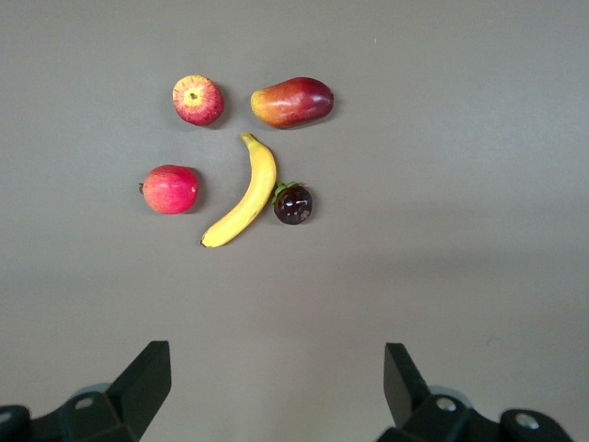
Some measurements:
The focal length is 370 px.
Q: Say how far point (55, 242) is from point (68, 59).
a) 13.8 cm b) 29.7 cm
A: b
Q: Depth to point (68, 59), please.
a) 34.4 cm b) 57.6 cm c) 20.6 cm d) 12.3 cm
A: b
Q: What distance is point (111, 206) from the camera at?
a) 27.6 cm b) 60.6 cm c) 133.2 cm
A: b
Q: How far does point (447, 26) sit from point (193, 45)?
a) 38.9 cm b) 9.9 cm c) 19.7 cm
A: a
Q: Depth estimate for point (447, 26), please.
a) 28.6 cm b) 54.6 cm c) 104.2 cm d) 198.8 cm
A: b
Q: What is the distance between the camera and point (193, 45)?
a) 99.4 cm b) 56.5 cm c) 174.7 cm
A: b
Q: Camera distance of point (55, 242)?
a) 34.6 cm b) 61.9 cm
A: b
